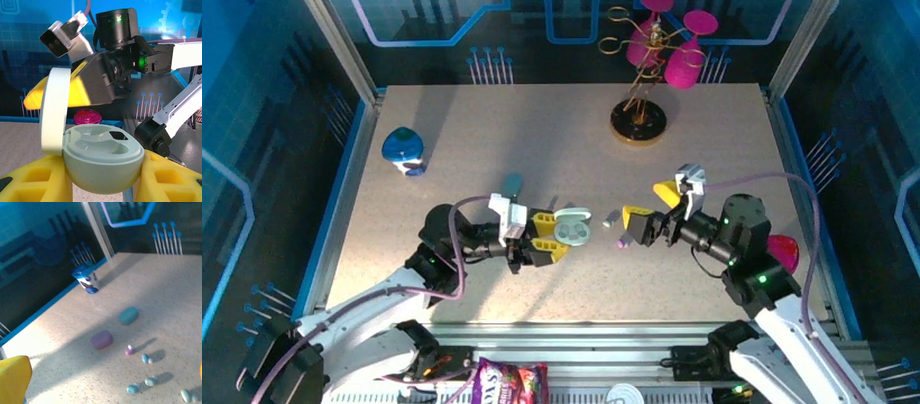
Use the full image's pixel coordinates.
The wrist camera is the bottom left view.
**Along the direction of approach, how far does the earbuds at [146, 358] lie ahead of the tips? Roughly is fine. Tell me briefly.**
21cm from the fingertips.

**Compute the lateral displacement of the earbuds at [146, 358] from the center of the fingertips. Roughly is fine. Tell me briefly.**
Roughly 7cm right.

